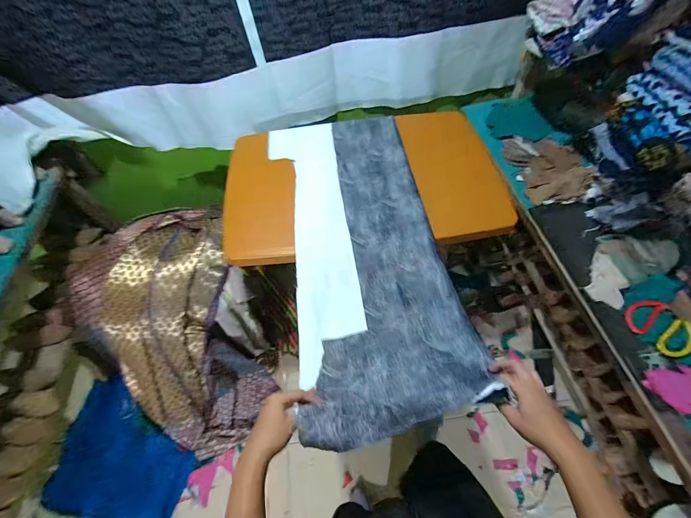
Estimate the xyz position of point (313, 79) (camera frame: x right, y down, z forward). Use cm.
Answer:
(-11.0, -62.0, 103.4)

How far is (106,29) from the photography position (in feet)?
2.73

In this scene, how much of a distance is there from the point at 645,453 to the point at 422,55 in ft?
4.22

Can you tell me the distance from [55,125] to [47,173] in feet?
0.56

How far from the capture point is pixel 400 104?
1.17 metres

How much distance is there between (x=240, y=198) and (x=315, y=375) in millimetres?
492

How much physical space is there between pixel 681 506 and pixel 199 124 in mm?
1630

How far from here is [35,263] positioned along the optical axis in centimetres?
127.1

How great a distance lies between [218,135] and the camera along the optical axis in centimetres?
106.6

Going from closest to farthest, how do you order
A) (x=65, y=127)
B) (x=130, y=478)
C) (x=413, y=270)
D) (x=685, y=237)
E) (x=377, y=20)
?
1. (x=413, y=270)
2. (x=685, y=237)
3. (x=377, y=20)
4. (x=65, y=127)
5. (x=130, y=478)

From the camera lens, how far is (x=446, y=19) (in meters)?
0.94

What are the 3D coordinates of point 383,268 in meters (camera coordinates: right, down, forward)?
(0.087, 0.022, 0.681)

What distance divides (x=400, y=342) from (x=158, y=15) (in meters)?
1.01

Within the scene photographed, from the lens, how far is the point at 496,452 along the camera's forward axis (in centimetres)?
109.9

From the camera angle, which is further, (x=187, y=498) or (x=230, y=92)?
(x=187, y=498)

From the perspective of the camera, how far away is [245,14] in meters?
0.83

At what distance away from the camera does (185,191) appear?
1.32 m

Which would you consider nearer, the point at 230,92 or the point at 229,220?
the point at 229,220

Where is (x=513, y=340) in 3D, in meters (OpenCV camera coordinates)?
(0.757, 0.365, 1.341)

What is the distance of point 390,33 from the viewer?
3.156 ft

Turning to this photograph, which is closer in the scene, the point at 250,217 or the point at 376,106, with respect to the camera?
the point at 250,217

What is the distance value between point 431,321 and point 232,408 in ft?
3.14

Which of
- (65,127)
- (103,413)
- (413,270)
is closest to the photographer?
(413,270)
